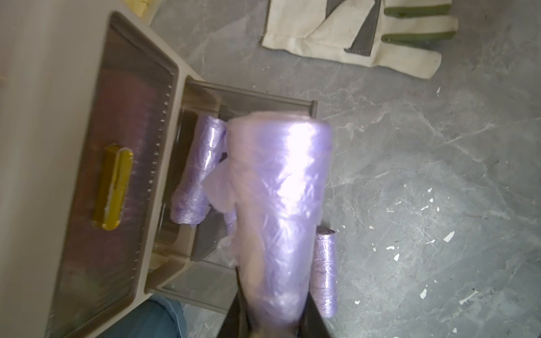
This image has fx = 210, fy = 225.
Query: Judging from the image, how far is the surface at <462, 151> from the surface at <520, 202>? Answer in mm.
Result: 89
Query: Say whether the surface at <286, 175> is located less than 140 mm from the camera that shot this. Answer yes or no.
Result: yes
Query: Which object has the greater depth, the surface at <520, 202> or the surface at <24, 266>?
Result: surface at <520, 202>
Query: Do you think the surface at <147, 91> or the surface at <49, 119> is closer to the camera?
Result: surface at <49, 119>
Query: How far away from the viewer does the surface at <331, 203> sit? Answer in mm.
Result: 310
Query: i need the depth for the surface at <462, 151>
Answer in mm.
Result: 287
